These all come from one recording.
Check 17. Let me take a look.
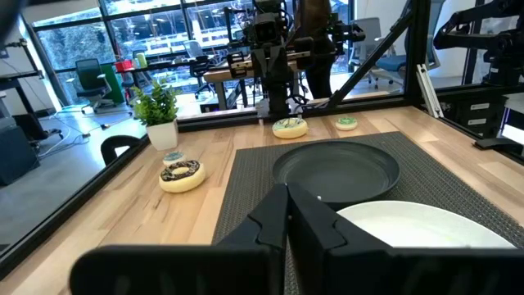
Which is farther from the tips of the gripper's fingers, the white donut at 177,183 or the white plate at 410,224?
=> white donut
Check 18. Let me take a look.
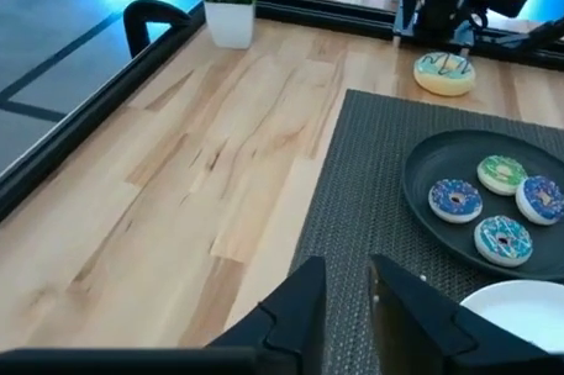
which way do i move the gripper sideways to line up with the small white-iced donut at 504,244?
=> right
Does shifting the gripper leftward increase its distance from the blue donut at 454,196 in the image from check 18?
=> Yes
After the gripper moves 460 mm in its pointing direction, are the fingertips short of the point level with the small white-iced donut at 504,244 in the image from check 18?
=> No
